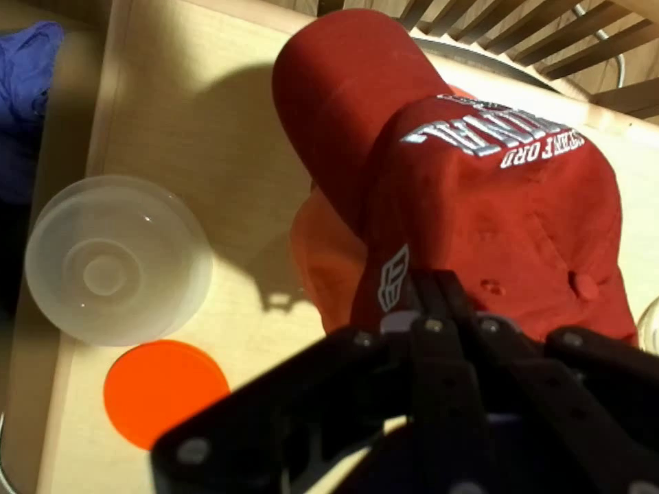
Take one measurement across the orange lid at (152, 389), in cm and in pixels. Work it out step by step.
Physical size ≈ 14.7 cm
Edges: (109, 420), (205, 353)
Apparent size = √((205 - 109)² + (420 - 353)²) = 117 px
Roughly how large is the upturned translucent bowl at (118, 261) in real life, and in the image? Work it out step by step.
Physical size ≈ 18.6 cm
Edges: (110, 346), (127, 176)
Apparent size = √((127 - 110)² + (346 - 176)²) = 171 px
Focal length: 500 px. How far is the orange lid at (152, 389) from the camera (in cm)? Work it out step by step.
Distance = focal length × physical size / apparent size = 500 × 14.7 / 117 = 62.8 cm
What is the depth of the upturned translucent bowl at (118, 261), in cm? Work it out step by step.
Distance = focal length × physical size / apparent size = 500 × 18.6 / 171 = 54.4 cm
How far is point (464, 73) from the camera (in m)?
0.551
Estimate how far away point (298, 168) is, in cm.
56.8
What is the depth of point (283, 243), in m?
0.590
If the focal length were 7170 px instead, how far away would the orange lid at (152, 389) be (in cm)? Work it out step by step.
Distance = focal length × physical size / apparent size = 7170 × 14.7 / 117 = 900.8 cm
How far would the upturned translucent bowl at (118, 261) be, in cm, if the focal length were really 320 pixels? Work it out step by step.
Distance = focal length × physical size / apparent size = 320 × 18.6 / 171 = 34.8 cm
